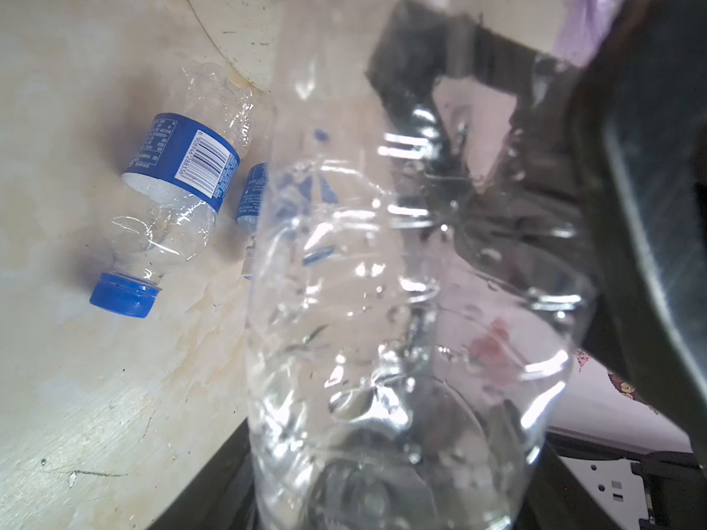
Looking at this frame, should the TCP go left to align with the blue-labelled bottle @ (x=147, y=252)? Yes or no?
Yes.

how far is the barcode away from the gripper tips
Approx. 18.8 centimeters.

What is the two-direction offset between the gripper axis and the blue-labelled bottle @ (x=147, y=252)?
Left: 15.9 centimeters, down: 3.3 centimeters.

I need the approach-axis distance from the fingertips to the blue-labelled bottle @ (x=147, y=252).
Approx. 14.6 centimeters.

